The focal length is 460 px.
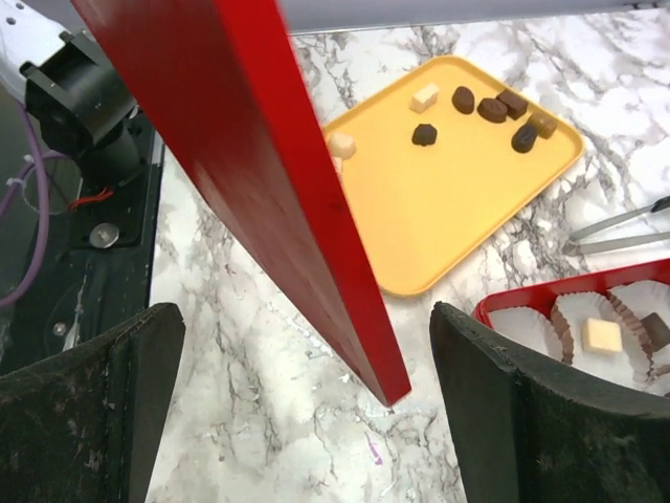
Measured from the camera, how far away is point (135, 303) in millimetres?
424

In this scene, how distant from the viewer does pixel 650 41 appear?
2.064 feet

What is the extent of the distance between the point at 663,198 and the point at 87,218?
59.1 centimetres

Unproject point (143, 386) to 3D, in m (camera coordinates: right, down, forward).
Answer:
(-0.048, 0.034, 0.113)

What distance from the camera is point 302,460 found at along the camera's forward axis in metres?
0.35

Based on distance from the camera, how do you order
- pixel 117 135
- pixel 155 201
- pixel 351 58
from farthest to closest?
pixel 351 58
pixel 155 201
pixel 117 135

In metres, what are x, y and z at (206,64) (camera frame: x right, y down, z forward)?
(-0.031, -0.044, 0.107)

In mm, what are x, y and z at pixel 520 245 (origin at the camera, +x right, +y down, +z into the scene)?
(185, -6, 459)

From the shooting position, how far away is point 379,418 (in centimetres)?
37.3

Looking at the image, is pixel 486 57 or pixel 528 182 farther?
pixel 486 57

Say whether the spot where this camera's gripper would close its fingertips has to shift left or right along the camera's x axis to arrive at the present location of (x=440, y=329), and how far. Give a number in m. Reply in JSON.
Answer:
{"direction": "right", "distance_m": 0.041}

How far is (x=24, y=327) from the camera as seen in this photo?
1.339 feet

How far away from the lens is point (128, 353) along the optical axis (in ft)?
0.34

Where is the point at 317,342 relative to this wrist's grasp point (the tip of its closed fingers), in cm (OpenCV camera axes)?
(-0.6, 6.1, 25.7)

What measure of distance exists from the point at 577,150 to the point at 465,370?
19.32 inches

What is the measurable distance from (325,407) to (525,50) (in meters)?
0.54

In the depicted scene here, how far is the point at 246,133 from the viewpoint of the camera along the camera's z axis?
11.4 centimetres

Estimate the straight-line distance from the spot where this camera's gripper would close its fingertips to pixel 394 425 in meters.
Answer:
0.26

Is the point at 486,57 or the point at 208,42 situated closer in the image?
the point at 208,42

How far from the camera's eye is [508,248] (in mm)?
457

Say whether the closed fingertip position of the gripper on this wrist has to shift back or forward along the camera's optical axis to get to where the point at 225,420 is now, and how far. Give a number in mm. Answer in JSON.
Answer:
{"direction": "forward", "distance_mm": 221}

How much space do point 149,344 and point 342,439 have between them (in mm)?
283

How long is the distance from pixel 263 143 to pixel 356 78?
524 mm

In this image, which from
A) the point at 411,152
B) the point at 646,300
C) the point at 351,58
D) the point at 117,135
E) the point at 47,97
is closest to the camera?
the point at 47,97

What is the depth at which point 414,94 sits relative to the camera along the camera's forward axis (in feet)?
1.77

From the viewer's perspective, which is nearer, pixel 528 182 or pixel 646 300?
pixel 646 300

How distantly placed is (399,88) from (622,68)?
11.72 inches
